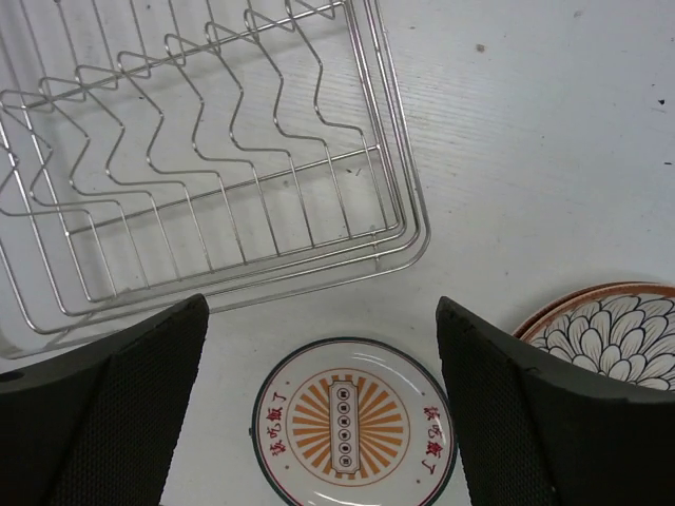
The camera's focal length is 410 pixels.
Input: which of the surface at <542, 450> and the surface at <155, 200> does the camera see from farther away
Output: The surface at <155, 200> is further.
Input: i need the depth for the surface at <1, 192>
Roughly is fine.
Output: 38 centimeters.
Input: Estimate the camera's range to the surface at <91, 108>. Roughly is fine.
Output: 36 centimeters from the camera.
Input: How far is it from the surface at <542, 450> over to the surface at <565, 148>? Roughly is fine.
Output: I get 31 centimeters.
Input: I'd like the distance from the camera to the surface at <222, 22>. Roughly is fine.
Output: Estimated at 34 centimeters.
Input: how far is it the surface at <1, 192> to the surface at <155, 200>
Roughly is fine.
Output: The distance is about 15 centimeters.
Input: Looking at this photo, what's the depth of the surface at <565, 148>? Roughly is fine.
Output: 32 centimeters.
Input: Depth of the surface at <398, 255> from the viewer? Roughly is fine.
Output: The depth is 35 centimeters.
